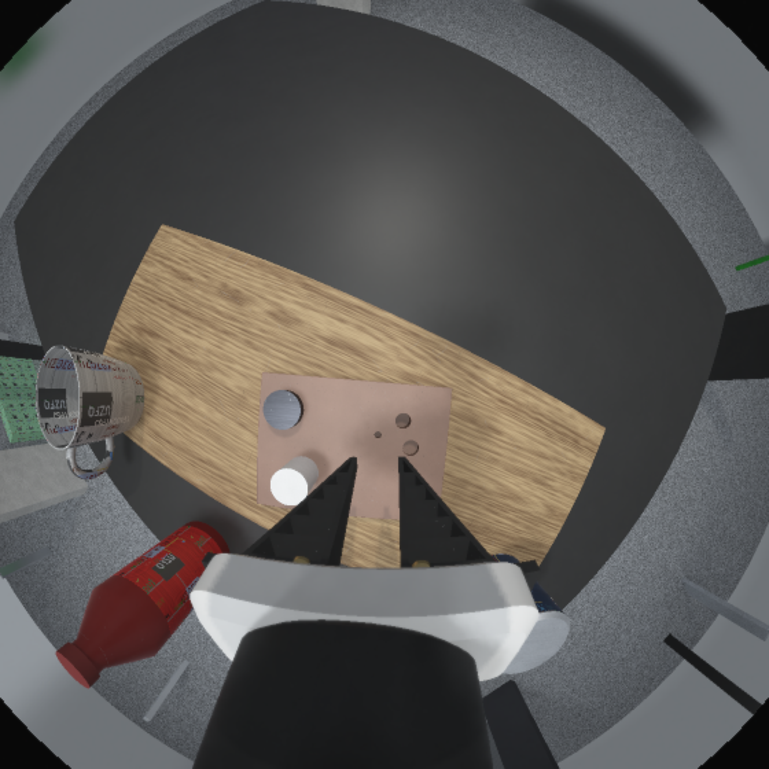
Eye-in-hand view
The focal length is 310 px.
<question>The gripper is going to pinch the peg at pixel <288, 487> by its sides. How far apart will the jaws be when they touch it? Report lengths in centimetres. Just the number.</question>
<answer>2.8</answer>
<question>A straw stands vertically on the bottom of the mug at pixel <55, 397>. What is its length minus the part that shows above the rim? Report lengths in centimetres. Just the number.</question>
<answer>9.6</answer>
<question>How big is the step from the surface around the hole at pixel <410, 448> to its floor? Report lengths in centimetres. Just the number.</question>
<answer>0.7</answer>
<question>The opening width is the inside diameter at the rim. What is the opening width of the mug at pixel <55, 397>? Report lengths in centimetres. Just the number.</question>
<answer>9.1</answer>
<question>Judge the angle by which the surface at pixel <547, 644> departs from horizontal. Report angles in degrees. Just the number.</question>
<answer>0</answer>
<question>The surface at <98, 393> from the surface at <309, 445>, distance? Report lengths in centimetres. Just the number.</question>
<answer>20.0</answer>
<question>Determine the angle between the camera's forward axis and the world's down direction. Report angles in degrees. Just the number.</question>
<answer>2</answer>
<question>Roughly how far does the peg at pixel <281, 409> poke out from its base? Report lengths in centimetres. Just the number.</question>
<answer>1.2</answer>
